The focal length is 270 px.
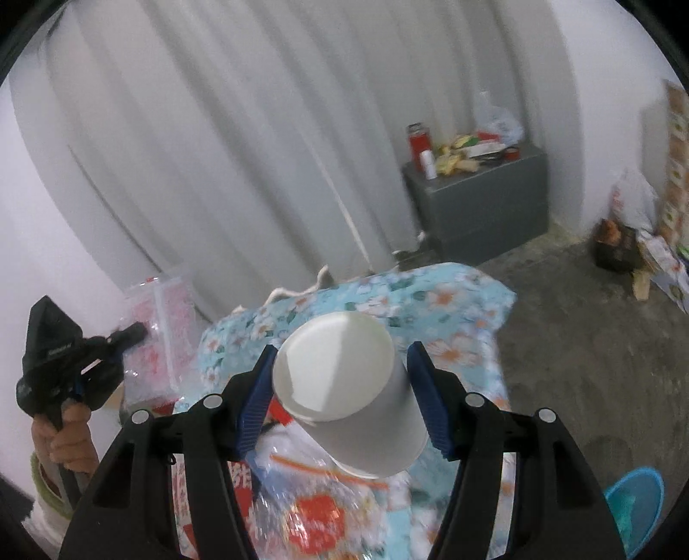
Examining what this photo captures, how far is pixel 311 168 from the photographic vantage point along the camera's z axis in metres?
0.95

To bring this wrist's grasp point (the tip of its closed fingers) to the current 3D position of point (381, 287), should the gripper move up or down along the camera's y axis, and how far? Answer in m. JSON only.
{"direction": "up", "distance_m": 0.032}

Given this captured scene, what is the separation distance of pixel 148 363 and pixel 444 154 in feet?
3.38

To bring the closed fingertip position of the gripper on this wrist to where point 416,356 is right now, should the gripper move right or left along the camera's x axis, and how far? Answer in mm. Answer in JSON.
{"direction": "right", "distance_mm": 29}

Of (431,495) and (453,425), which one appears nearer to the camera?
(453,425)

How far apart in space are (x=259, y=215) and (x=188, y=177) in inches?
15.00

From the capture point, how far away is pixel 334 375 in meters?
0.09

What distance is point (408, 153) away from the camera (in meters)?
0.97

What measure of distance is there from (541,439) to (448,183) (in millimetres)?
880

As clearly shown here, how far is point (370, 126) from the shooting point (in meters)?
0.84

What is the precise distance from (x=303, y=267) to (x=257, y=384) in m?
1.25

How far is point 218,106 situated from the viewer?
76.7 centimetres

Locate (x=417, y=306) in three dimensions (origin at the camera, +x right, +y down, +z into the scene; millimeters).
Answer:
(122, 34, 409)

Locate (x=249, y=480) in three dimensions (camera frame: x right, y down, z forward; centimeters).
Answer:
(-11.4, 24.2, 24.9)

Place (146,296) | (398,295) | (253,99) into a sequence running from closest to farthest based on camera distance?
(146,296) < (398,295) < (253,99)

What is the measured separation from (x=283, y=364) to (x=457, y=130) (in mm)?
1215

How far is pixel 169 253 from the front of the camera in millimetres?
1169

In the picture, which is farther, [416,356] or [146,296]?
[146,296]

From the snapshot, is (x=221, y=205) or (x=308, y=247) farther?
(x=308, y=247)

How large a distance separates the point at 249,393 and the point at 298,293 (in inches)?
53.55

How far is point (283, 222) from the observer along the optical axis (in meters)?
1.15

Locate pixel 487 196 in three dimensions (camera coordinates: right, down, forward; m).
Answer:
(0.519, -0.314, 0.797)

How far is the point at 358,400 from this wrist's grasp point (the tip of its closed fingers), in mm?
48

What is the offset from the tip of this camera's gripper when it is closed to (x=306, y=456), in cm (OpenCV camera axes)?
(-3.8, 14.9, 11.3)

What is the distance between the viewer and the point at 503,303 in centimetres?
48.7

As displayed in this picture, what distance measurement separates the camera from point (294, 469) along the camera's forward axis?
0.23 m

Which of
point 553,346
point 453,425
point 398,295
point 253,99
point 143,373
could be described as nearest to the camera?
point 453,425
